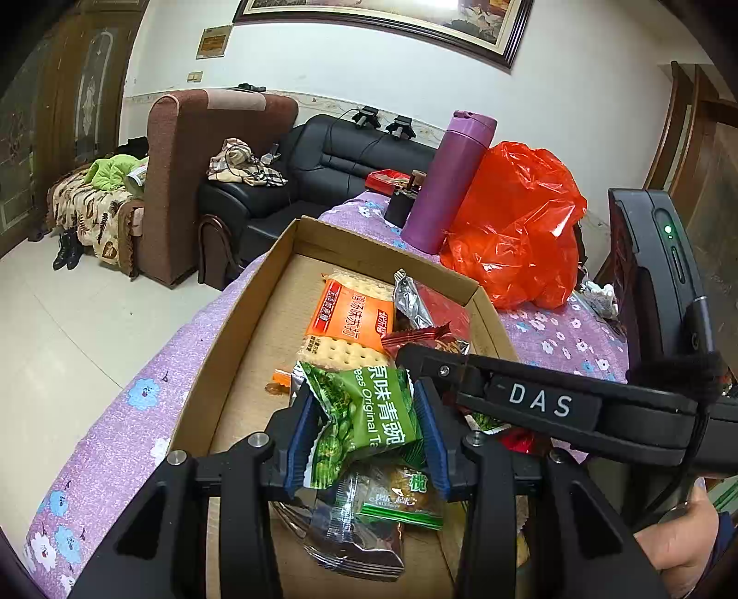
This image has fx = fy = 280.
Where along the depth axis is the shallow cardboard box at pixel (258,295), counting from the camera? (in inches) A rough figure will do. I'd estimate 7in.
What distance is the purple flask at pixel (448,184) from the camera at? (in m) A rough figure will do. 0.35m from the camera.
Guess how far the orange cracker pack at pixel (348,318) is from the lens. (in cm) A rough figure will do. About 19cm from the camera.
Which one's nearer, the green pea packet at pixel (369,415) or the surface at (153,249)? The green pea packet at pixel (369,415) is closer to the camera.
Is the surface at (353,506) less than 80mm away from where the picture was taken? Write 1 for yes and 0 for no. 0
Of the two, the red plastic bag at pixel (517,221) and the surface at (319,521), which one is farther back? Looks like the red plastic bag at pixel (517,221).
